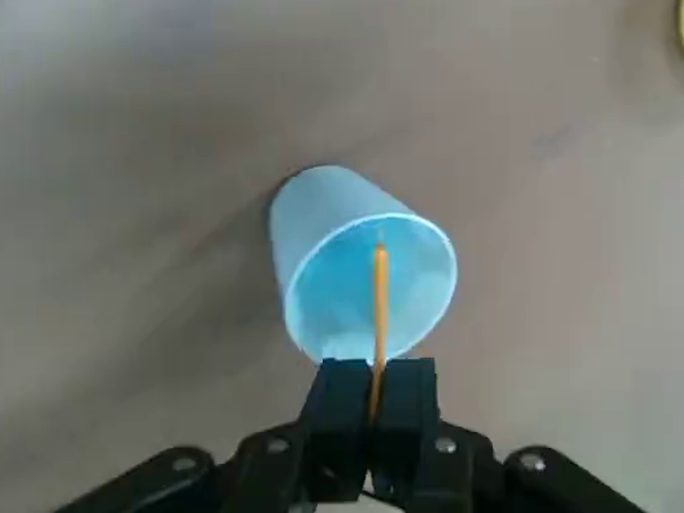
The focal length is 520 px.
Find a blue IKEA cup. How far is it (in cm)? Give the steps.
Pixel: (330, 215)
Opposite edges: (277, 273), (453, 247)
Size in pixels = √((453 - 277)² + (273 - 247)²) = 178 px
Physical size ≈ 7.3 cm
Depth = focal length × physical size / size in pixels = 520 × 7.3 / 178 = 21.3 cm
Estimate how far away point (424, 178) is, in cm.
29.9
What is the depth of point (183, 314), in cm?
27.2
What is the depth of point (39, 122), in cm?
21.5
